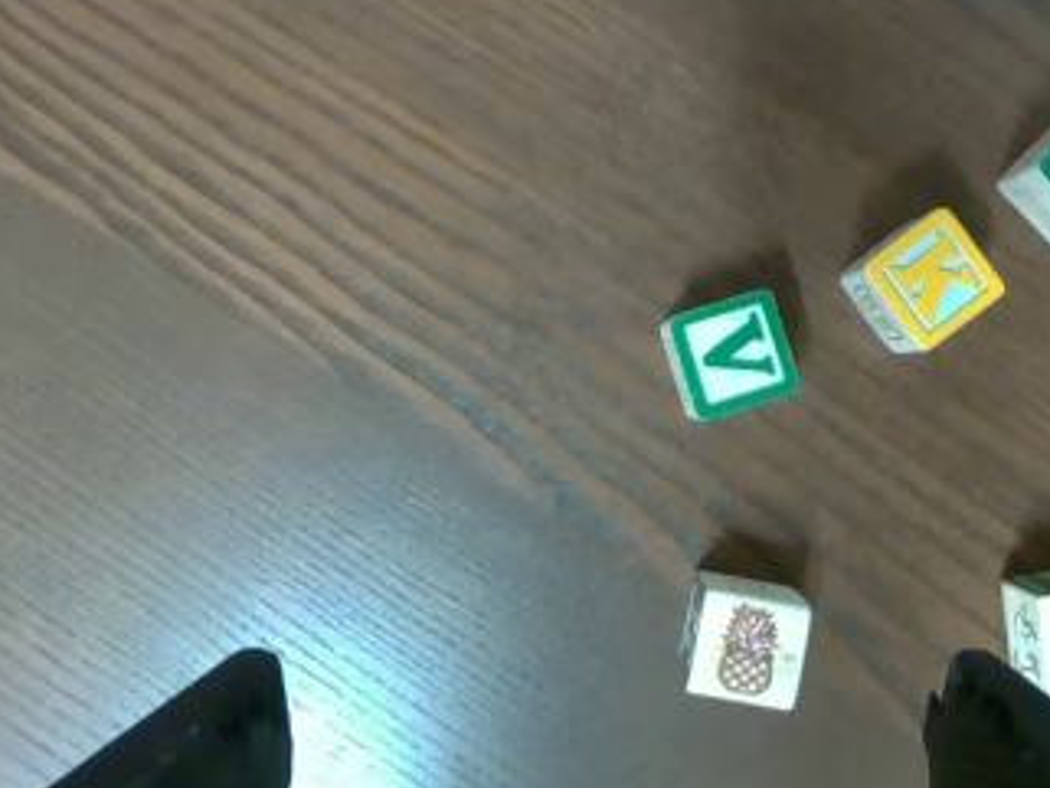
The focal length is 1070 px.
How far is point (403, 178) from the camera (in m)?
0.33
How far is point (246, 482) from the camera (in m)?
0.32
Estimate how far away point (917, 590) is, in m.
0.32
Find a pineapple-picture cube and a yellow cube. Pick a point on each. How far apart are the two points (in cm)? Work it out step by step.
Pineapple-picture cube: pixel (750, 616), depth ≈ 29.2 cm
Yellow cube: pixel (927, 286), depth ≈ 29.8 cm
Difference across the image ≈ 10.4 cm
Depth difference = 29.8 − 29.2 = 0.6 cm
Distance = √(difference across the image² + depth difference²) = √(10.4² + 0.6²) = 10.4 cm
